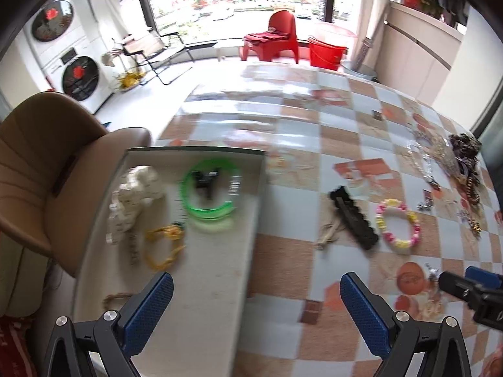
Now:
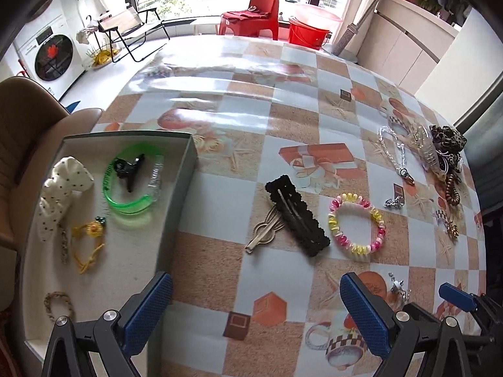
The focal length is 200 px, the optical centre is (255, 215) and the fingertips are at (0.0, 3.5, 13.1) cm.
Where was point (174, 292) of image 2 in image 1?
[255, 286]
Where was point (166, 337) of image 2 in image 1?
[244, 328]
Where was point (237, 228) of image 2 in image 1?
[307, 229]
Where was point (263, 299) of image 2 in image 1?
[331, 287]
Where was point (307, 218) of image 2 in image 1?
[360, 219]
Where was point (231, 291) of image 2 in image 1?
[305, 281]
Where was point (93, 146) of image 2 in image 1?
[159, 159]
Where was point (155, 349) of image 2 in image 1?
[237, 339]
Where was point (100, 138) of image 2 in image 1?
[170, 152]
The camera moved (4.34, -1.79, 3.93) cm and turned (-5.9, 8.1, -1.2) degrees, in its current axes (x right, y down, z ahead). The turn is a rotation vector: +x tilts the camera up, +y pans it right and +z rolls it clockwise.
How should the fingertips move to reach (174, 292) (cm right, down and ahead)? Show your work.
In image 1: (255, 286)
Lens distortion: too large to triangulate
Depth: about 15.9 cm
Right of the camera: about -7.3 cm
Down from the camera: about 6.9 cm
Offset = (right, down, depth) - fingertips = (-7.3, 6.9, 15.9) - (0.0, 3.5, 13.1) = (-7.3, 3.4, 2.8) cm
Between the fingers? no
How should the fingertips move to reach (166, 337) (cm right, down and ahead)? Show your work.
In image 1: (244, 328)
Lens distortion: too large to triangulate
Depth: about 14.4 cm
Right of the camera: about -8.2 cm
Down from the camera: about 11.1 cm
Offset = (right, down, depth) - fingertips = (-8.2, 11.1, 14.4) - (0.0, 3.5, 13.1) = (-8.2, 7.6, 1.3) cm
Between the fingers? no
